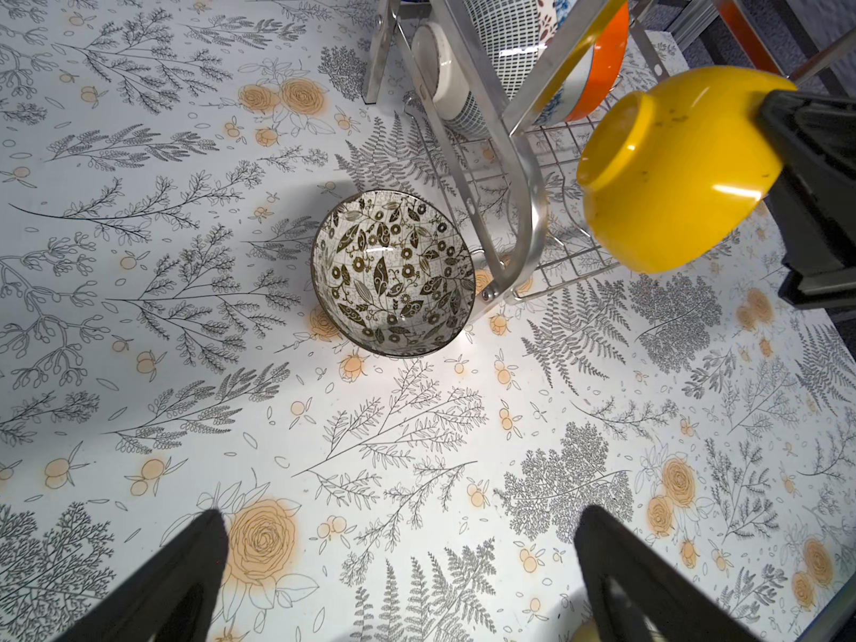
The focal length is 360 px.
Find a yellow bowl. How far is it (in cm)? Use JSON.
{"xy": [679, 166], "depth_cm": 17.9}
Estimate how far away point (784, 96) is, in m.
0.162
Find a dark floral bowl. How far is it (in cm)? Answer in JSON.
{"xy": [390, 259], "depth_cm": 30.0}
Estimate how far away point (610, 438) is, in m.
0.331
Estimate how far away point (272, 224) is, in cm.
29.1
